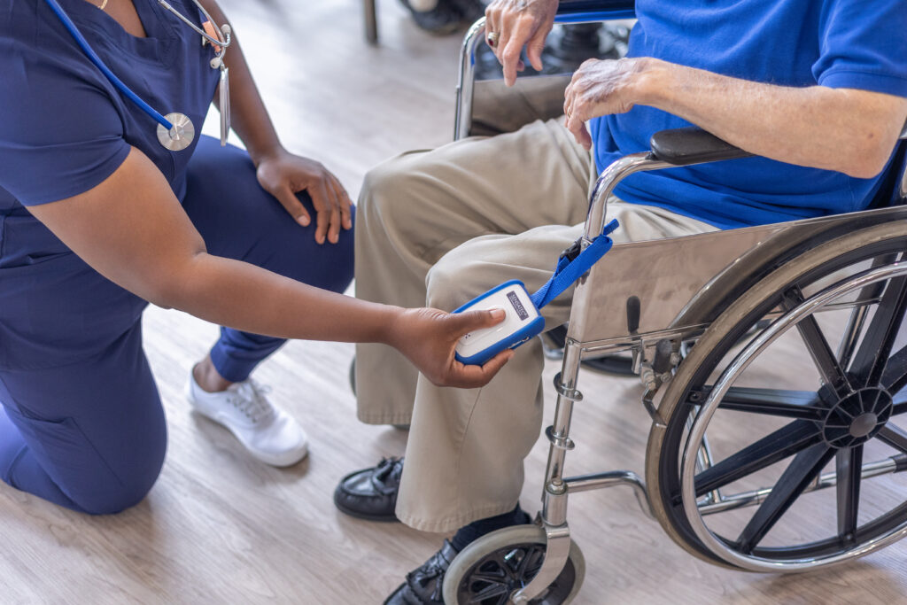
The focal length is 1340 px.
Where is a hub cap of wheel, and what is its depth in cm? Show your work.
Position in the image: (857, 417)
Opposite edges: (825, 440), (891, 395)
Size in pixels = √((891 − 825)² + (440 − 395)²) = 80 px
True size ≈ 11.1 cm
Distance = focal length × true size ÷ size in pixels = 1340 × 11.1 ÷ 80 = 185.9 cm
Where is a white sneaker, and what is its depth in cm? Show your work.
Position in the image: (252, 421)
Opposite edges: (189, 379), (305, 454)
Size in pixels = √((305 − 189)² + (454 − 379)²) = 138 px
True size ≈ 24.1 cm
Distance = focal length × true size ÷ size in pixels = 1340 × 24.1 ÷ 138 = 234.0 cm
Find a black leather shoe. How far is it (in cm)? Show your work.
Position in the image: (371, 491)
Opposite edges: (341, 511), (402, 470)
Size in pixels = √((402 − 341)² + (511 − 470)²) = 73 px
True size ≈ 12.0 cm
Distance = focal length × true size ÷ size in pixels = 1340 × 12.0 ÷ 73 = 220.3 cm
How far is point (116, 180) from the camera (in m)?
1.691
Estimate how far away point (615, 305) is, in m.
1.762
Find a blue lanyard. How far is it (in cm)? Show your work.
Position in the image: (574, 267)
Opposite edges: (534, 304), (618, 225)
Size in pixels = √((618 − 534)² + (304 − 225)²) = 115 px
True size ≈ 14.8 cm
Distance = focal length × true size ÷ size in pixels = 1340 × 14.8 ÷ 115 = 172.5 cm
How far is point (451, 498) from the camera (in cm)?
190.2
